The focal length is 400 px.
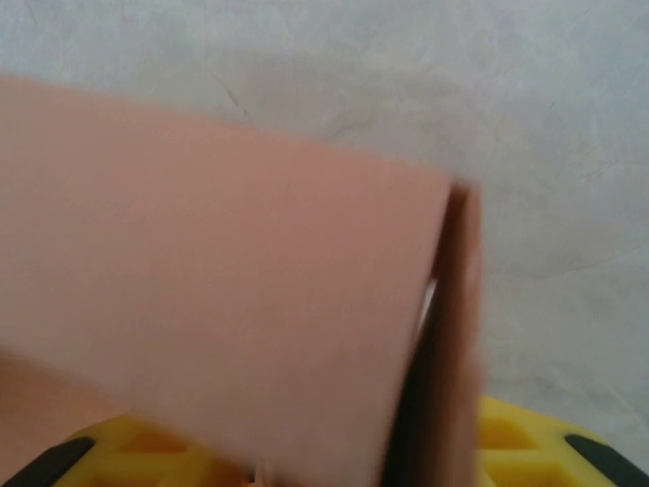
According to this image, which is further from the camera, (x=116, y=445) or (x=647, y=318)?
(x=647, y=318)

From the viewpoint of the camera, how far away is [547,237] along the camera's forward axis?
14.9 cm

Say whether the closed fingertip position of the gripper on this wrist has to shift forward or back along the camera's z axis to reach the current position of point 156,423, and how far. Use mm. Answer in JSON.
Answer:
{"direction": "back", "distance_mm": 24}

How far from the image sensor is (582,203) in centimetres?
15.0

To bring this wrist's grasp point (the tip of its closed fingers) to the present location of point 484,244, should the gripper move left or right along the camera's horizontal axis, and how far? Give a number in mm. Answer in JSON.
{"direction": "right", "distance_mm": 62}

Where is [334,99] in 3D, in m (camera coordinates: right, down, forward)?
(0.007, -0.066, 0.182)

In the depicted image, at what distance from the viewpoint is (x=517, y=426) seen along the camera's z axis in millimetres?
65

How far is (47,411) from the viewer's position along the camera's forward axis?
0.17 meters

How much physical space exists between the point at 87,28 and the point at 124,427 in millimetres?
242

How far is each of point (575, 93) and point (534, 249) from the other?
0.07 m

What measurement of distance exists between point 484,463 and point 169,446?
0.05 metres

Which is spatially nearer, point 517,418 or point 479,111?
point 517,418

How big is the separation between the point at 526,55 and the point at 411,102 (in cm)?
5.3

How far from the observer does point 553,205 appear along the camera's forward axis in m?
0.15

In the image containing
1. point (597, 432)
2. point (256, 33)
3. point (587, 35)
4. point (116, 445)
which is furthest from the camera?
point (256, 33)

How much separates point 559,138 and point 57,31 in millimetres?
271

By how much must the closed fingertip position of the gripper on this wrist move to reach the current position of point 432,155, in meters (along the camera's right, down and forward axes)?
(0.046, -0.072, 0.074)

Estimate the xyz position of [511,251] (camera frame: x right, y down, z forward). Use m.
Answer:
(0.073, 0.002, 0.151)

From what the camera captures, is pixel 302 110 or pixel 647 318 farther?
pixel 302 110

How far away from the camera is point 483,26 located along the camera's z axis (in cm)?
17.8

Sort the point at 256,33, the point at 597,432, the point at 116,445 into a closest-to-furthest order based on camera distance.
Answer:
the point at 116,445 → the point at 597,432 → the point at 256,33

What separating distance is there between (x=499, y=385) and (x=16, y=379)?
7.68 inches

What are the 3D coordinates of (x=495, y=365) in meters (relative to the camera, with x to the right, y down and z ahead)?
(0.063, 0.043, 0.141)

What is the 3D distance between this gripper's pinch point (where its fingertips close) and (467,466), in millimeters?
43

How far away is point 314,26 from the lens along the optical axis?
195 mm

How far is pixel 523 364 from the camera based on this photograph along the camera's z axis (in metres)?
0.14

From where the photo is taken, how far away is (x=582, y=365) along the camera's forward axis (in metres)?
0.14
